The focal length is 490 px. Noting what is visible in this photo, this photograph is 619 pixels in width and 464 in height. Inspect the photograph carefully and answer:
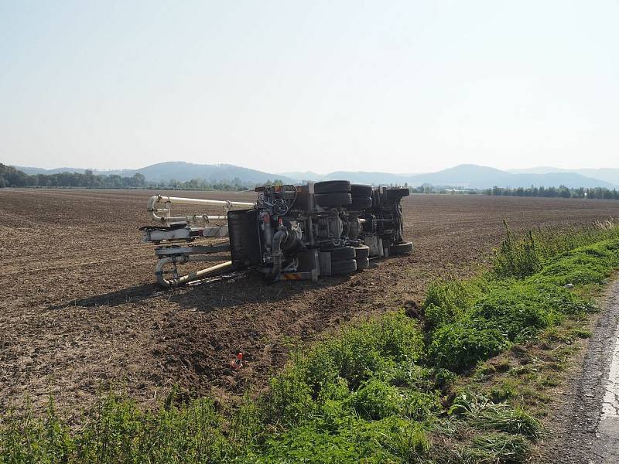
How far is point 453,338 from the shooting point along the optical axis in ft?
21.5

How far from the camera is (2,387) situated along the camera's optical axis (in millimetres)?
5461

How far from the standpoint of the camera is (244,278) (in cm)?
1158

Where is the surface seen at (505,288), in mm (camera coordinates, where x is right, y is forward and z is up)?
(3754, 9289, -1088)

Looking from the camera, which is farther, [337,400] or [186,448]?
[337,400]

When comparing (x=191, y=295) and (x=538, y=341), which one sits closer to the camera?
(x=538, y=341)

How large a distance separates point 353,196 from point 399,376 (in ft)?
26.1

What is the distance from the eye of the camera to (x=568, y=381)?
5.19 meters

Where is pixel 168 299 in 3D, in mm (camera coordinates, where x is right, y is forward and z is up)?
(-2736, 9406, -1312)

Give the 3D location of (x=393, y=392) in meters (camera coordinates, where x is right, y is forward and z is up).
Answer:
(0.88, 5.11, -1.69)

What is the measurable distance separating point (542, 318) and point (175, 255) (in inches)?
281

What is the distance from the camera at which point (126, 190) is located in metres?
79.9

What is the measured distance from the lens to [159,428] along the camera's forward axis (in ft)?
14.0

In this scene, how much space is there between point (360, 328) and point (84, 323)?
4.33 m

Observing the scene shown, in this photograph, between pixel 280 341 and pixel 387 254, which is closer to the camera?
pixel 280 341

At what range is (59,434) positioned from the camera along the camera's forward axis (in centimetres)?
398

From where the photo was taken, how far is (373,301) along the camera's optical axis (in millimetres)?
9789

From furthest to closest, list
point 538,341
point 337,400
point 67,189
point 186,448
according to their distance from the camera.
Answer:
point 67,189 > point 538,341 > point 337,400 > point 186,448

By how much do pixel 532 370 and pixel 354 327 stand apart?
283 cm

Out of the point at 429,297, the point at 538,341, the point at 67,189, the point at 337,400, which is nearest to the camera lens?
the point at 337,400

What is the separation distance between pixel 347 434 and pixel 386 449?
354mm

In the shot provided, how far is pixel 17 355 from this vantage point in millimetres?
6320

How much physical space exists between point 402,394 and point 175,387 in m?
2.39
